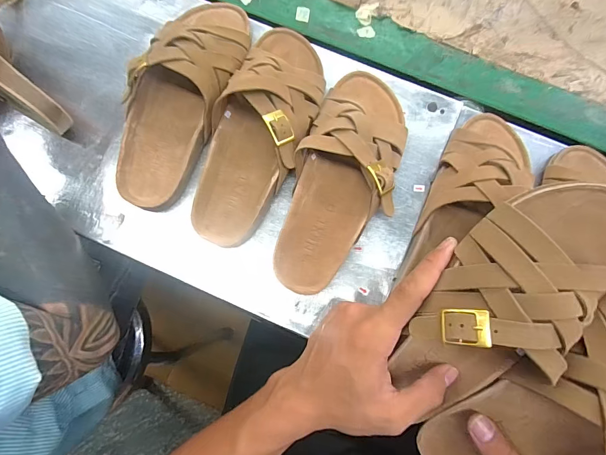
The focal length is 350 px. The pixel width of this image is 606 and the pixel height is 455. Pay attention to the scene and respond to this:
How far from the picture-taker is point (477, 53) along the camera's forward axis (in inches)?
15.75

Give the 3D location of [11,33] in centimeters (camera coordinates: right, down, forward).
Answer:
(-33.4, -22.3, 39.6)

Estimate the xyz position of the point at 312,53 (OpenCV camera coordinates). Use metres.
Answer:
(0.011, -0.190, 0.376)

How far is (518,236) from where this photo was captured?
22.6cm

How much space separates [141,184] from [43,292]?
0.13 m

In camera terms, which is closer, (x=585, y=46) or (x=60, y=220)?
(x=60, y=220)

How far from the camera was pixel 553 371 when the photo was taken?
0.22 metres

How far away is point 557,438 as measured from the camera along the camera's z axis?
0.860ft

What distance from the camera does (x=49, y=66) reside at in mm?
388

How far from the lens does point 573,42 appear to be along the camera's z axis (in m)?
0.41

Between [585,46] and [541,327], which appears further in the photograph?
[585,46]

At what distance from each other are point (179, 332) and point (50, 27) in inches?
33.44

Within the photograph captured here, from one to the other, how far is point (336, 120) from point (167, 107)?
18.1cm

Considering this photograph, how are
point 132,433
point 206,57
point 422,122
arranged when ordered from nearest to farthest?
point 206,57
point 422,122
point 132,433

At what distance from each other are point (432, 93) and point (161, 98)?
29.7 centimetres

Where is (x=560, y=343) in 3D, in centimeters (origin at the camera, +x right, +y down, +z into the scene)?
(16.1, 7.2, 21.5)

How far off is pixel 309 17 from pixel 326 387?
39.8cm

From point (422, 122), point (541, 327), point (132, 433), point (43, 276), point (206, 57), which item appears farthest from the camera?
point (132, 433)

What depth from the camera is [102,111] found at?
1.248 ft

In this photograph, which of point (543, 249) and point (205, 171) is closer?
point (543, 249)

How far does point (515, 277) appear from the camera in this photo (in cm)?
22.1

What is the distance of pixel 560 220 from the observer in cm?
23.5

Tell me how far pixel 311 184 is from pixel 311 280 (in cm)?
9.7
